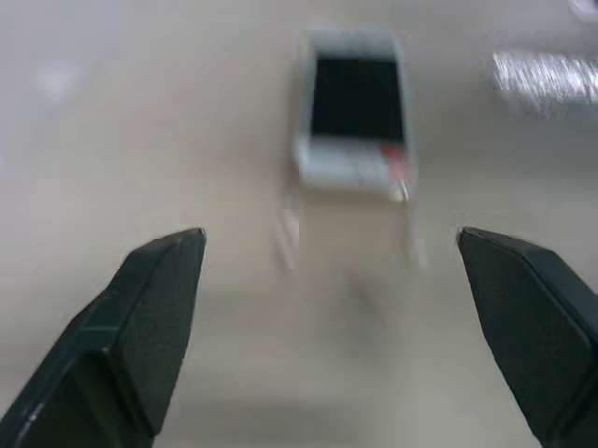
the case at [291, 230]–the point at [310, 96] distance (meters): 0.084
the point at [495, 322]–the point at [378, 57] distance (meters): 0.183
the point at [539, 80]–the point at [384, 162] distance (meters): 0.124
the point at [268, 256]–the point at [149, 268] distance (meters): 0.082
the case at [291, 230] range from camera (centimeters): 15.8
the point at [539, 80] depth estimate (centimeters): 21.7
